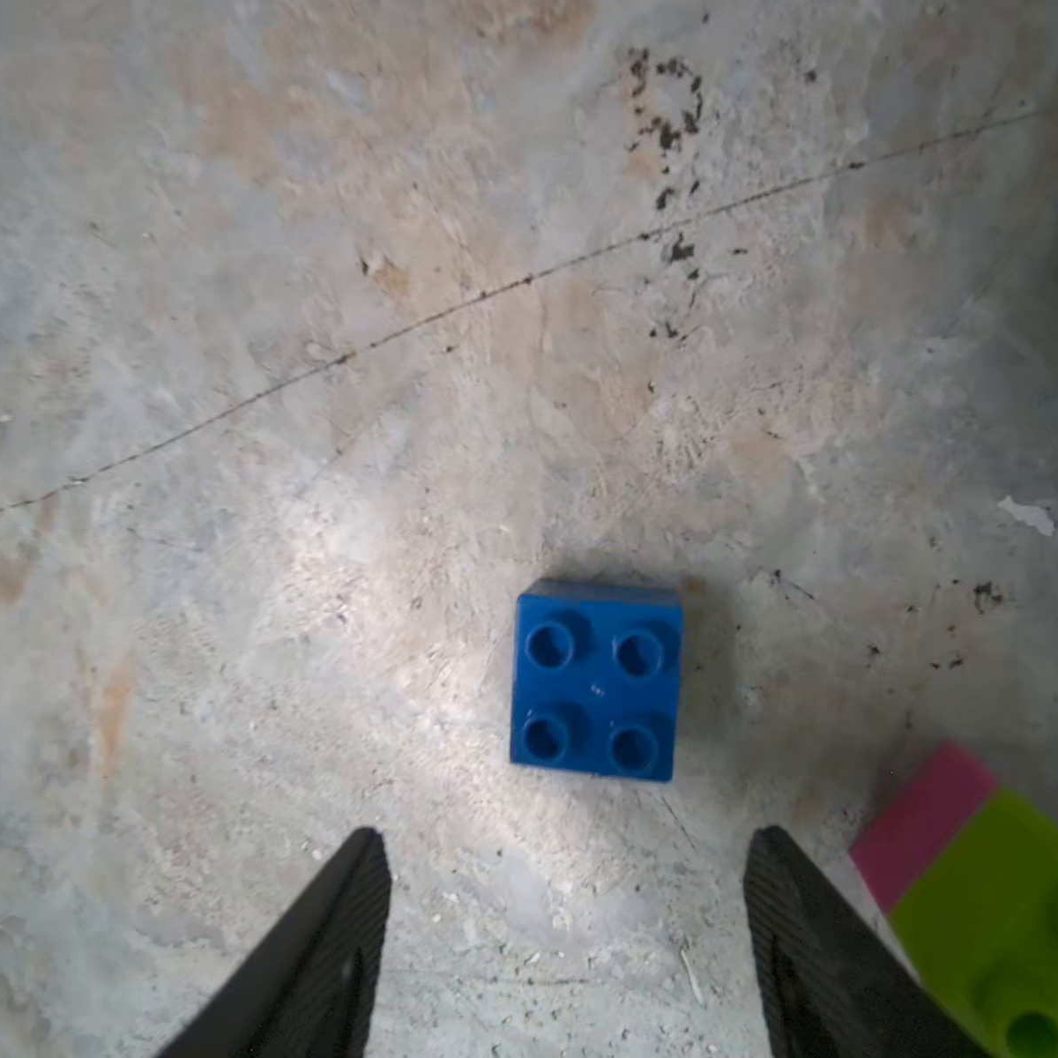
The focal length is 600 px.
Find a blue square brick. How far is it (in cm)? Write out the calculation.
Location: (593, 681)
Edge pixels: (513, 674), (679, 687)
Span in pixels = sqrt((679 - 513)**2 + (687 - 674)**2) = 167 px
True span ~ 3.1 cm
Distance from the camera = focal length * true span / span in pixels = 600 * 3.1 / 167 = 11.1 cm
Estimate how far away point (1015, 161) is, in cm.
11.5
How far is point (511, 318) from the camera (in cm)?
13.0
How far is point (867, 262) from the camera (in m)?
0.120
